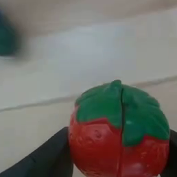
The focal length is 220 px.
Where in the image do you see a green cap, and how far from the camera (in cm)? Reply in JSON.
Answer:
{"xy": [141, 116], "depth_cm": 8.0}

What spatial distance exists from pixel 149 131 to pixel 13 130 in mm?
105

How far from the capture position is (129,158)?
0.077 meters

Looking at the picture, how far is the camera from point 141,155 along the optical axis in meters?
0.077

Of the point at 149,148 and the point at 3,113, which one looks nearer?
the point at 149,148

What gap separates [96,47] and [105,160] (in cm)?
8.8

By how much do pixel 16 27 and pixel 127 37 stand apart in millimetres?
76

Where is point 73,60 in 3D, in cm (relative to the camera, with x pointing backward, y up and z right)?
(-14.9, 1.9, -1.0)

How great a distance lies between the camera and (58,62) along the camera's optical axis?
0.494 ft

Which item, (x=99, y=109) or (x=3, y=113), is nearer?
(x=99, y=109)

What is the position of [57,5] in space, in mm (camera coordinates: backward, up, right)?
(-152, 56, -21)

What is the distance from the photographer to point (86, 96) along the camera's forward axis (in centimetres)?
8.8

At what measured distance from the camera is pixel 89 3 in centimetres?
14.9

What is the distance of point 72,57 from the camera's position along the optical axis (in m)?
0.150

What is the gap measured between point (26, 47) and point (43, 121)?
51mm

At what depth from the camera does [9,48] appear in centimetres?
14.2

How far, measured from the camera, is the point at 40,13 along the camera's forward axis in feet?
0.504
